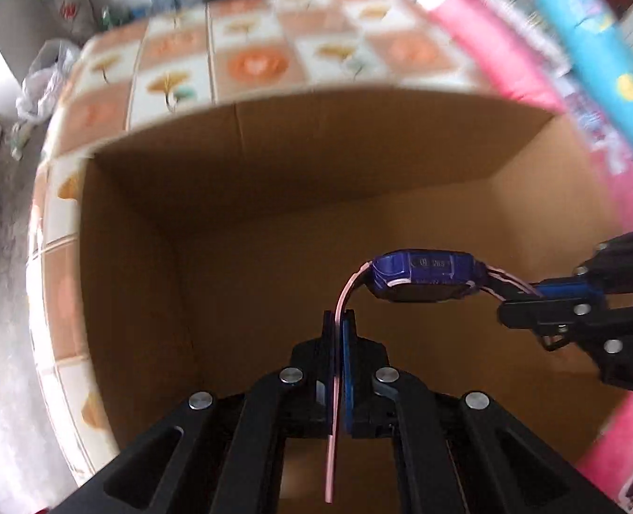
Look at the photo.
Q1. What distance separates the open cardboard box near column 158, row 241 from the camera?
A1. 16.4 cm

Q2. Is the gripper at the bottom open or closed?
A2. Closed on a strap

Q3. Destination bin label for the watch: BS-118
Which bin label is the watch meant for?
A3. BS-118

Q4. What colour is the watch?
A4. The watch is dark blue-purple.

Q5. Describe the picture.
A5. Two black robot grippers hold a digital watch by its strap above an open cardboard box, with a flower-patterned tiled surface and pink and blue fabrics around it.

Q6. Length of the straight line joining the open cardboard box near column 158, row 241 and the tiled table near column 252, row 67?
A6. 21.8 cm

